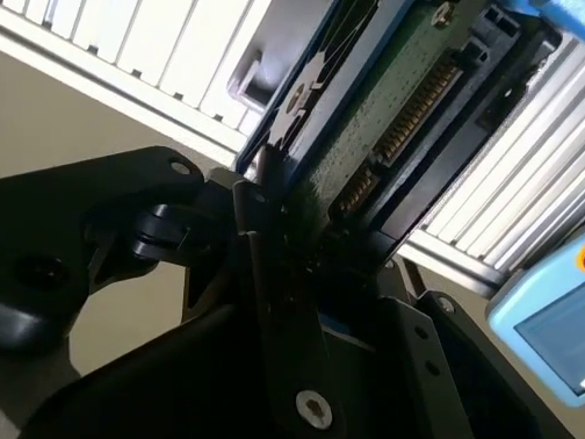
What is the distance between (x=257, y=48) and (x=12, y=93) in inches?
43.10

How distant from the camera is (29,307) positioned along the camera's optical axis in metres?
0.060

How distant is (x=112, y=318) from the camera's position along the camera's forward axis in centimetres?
155.6

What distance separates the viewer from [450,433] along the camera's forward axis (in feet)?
0.235

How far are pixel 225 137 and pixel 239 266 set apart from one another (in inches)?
13.85

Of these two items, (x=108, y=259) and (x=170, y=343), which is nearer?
(x=170, y=343)

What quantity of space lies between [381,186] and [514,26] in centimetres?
4.0

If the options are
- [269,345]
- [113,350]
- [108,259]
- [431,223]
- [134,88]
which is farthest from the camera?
[113,350]

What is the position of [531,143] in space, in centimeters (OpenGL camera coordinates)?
(22.8, 7.3, -43.8)

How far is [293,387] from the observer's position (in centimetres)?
6.5

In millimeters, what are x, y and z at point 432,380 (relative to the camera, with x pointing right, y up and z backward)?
(25, -28, -81)

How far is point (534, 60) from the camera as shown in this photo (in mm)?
87

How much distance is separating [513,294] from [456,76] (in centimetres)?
44.8

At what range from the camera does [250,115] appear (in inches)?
16.52

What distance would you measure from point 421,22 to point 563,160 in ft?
1.369

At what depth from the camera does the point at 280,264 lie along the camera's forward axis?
9.1cm

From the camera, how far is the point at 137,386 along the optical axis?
0.062m

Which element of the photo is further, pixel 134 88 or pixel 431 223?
pixel 431 223

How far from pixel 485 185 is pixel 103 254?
1.433 ft

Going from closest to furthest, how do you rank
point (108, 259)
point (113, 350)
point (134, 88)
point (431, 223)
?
point (108, 259), point (134, 88), point (431, 223), point (113, 350)

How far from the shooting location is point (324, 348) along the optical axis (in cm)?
7.6

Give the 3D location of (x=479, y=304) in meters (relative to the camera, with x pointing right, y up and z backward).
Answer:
(0.224, -0.102, -0.550)

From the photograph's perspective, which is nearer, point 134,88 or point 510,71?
point 510,71
